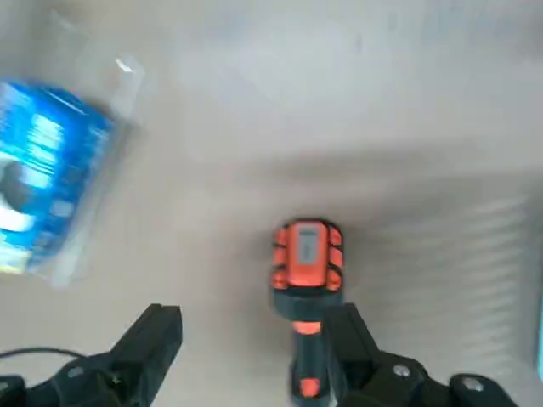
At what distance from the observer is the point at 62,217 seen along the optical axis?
0.342 meters

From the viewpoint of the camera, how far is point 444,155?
0.327 metres

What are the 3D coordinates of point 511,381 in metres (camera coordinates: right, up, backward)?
(0.288, -0.214, -0.387)

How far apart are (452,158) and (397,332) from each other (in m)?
0.212

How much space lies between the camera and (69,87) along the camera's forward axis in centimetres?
35.7

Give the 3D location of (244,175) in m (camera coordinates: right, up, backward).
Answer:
(-0.029, 0.030, -0.359)

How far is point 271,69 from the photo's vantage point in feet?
1.069

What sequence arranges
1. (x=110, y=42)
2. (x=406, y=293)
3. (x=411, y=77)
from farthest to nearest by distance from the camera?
(x=406, y=293), (x=110, y=42), (x=411, y=77)

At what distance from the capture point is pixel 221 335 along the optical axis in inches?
16.58

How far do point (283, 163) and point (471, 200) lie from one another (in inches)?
7.81

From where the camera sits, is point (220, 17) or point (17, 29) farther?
point (17, 29)

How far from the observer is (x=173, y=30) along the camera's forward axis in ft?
1.074

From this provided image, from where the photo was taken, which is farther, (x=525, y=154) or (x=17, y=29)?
(x=17, y=29)

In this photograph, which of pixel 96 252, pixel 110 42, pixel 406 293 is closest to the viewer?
pixel 110 42

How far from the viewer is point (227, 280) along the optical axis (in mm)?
398

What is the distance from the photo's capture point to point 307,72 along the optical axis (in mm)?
322

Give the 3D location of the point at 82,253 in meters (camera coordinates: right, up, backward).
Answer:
(-0.238, -0.063, -0.413)

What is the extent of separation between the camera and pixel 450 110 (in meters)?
0.315

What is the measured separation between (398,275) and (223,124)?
25.5 centimetres

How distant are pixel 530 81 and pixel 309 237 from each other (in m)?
0.251

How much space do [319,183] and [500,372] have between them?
31.8cm

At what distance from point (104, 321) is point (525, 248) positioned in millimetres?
514
